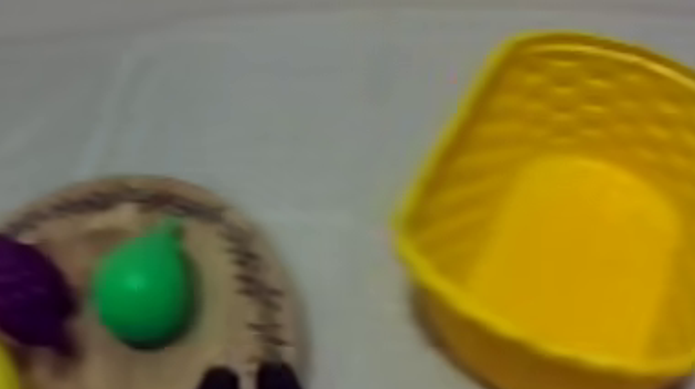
How far is the pear at (139, 291) from me, looking through this camera in meters?
around 0.426m
Not the length, the width: how wide is the pear at (139, 291) in meters?
around 0.069m
